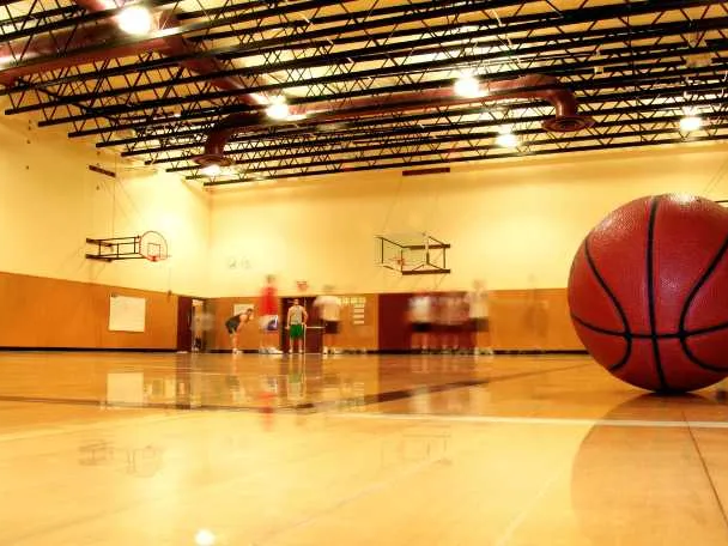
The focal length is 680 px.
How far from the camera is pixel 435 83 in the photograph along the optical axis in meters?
15.3

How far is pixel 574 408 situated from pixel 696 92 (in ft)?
48.7

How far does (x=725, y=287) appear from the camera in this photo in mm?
3236

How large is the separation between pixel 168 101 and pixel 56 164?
17.0 feet

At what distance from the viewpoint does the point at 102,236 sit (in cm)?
2119

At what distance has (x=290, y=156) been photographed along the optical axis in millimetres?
21808

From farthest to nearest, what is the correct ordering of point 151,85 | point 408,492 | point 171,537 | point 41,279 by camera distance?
1. point 41,279
2. point 151,85
3. point 408,492
4. point 171,537

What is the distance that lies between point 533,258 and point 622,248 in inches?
741

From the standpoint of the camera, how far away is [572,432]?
210 cm

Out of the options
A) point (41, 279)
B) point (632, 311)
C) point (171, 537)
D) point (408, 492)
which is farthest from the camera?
point (41, 279)

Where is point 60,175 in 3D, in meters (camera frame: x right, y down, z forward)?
(-8.71, -2.80, 19.87)

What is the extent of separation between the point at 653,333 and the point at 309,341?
73.1 feet

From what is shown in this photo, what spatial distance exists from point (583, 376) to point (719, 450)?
4.51 meters

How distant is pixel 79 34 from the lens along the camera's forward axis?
13.8 metres

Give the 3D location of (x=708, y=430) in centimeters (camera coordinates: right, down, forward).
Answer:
(111, 51, 215)

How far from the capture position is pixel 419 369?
835 centimetres

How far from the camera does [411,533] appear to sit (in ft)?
3.10

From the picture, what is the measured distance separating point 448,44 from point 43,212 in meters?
12.1

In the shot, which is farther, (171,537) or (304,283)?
(304,283)

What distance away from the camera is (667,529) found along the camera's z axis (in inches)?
37.3

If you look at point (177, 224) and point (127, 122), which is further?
point (177, 224)

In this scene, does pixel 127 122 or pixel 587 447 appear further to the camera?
pixel 127 122

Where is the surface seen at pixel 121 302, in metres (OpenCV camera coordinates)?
(-7.68, 0.93, 21.86)
